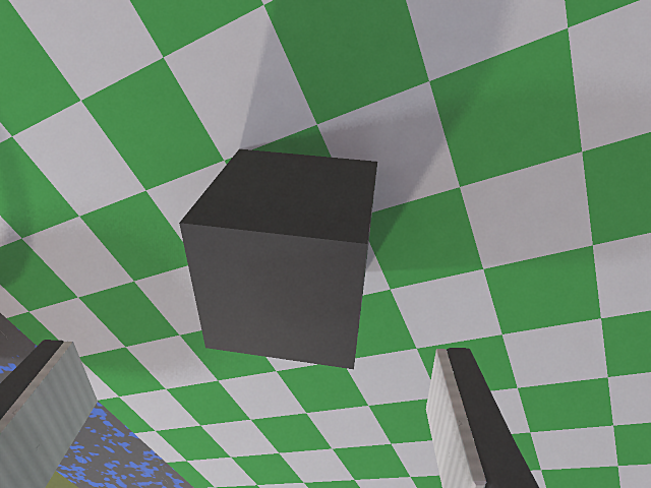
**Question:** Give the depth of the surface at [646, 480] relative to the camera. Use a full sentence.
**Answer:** The depth of the surface at [646, 480] is 21.1 centimetres.

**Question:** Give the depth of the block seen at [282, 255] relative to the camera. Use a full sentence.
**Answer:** The depth of the block seen at [282, 255] is 10.3 centimetres.

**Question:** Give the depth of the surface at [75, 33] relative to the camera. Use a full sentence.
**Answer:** The depth of the surface at [75, 33] is 12.5 centimetres.

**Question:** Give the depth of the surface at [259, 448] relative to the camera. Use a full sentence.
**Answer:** The depth of the surface at [259, 448] is 25.2 centimetres.

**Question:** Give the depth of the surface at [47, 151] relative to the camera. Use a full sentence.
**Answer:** The depth of the surface at [47, 151] is 15.1 centimetres.

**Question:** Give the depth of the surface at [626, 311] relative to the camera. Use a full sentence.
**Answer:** The depth of the surface at [626, 311] is 15.3 centimetres.

